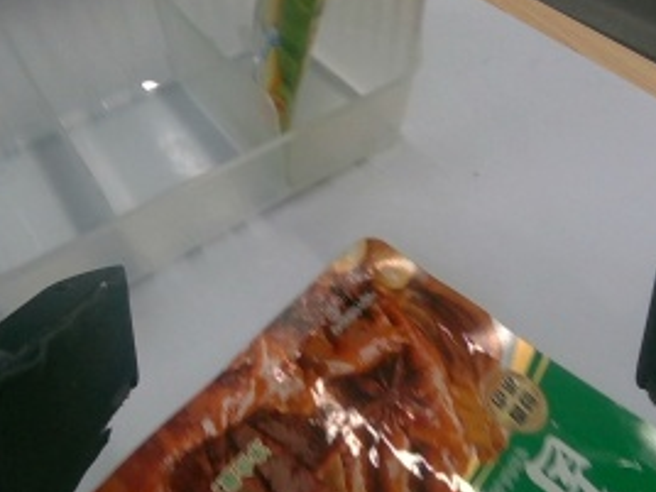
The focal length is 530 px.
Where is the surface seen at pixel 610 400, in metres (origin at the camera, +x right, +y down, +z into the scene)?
(0.106, 0.058, 0.195)

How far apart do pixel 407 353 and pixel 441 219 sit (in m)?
0.082

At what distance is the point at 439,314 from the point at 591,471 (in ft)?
0.253

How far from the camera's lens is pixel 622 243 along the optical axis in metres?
0.249

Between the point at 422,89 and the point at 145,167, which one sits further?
the point at 422,89

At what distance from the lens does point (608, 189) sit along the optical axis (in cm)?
27.0

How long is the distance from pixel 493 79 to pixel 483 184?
90mm

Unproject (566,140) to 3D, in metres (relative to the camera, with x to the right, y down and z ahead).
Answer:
(0.132, -0.058, 0.292)

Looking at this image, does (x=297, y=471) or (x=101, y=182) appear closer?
(x=297, y=471)

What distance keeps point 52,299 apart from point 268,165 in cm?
16.2

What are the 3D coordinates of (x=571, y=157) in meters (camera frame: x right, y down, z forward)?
(0.131, -0.048, 0.284)

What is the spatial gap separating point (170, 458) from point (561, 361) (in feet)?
0.516

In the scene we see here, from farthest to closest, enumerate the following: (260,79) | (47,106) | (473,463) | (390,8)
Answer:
(47,106) > (390,8) > (260,79) > (473,463)

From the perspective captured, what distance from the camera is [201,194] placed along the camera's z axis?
0.724 feet

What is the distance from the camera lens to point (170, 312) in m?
0.235

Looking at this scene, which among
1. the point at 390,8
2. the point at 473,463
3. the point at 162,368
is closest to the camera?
the point at 473,463

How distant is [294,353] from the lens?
21.3 centimetres

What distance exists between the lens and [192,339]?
0.227 metres

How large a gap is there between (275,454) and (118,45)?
0.238 meters

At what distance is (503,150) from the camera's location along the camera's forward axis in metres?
0.289

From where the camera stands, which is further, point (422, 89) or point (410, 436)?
point (422, 89)

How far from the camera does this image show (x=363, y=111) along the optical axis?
24.9cm

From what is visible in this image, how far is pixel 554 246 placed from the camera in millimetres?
250
